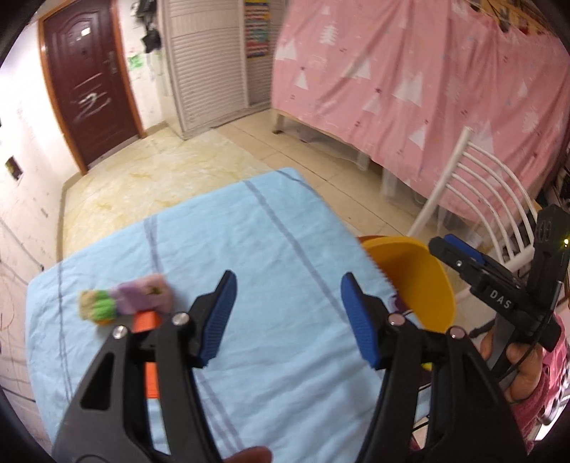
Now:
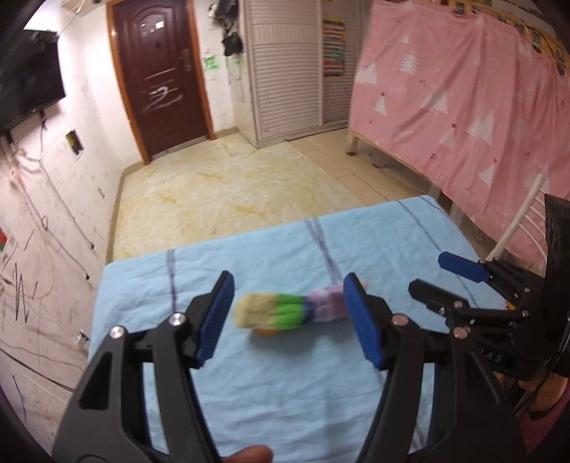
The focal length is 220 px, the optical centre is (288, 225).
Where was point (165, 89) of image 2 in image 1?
[93, 95]
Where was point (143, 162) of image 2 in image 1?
[80, 173]
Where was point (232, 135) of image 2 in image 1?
[162, 130]
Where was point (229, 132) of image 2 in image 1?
[158, 128]
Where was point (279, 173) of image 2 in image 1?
[204, 162]
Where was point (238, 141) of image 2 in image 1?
[167, 135]
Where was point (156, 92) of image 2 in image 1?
[86, 99]
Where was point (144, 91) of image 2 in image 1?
[74, 101]
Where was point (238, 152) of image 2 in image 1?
[167, 147]
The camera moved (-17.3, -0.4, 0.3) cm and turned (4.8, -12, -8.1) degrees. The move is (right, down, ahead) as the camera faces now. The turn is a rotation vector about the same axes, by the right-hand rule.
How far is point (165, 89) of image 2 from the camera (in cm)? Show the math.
Match in image 1: (93, 95)
Lens distortion: too large to triangulate
Estimated depth ≈ 167.4 cm
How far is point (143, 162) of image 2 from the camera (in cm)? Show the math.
Match in image 1: (80, 173)
Lens distortion: too large to triangulate
Estimated depth ≈ 201.3 cm
